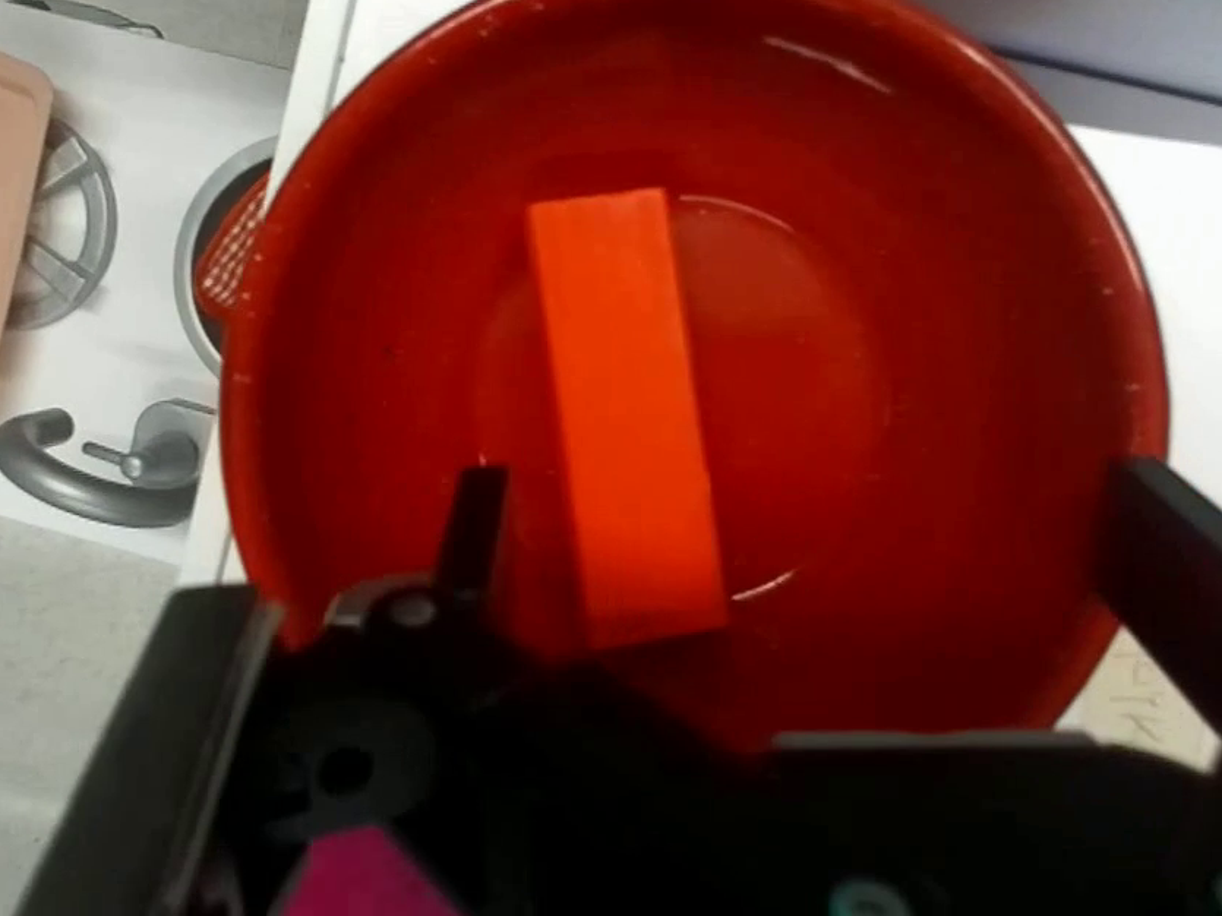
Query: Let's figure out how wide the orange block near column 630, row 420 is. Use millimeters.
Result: 28 millimeters
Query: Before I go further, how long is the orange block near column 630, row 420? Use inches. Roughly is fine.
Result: 4 inches
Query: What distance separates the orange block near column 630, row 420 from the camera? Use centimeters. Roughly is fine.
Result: 22 centimeters
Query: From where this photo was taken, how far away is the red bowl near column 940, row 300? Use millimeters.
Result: 205 millimeters
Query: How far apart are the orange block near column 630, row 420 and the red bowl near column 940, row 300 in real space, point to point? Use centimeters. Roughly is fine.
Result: 6 centimeters
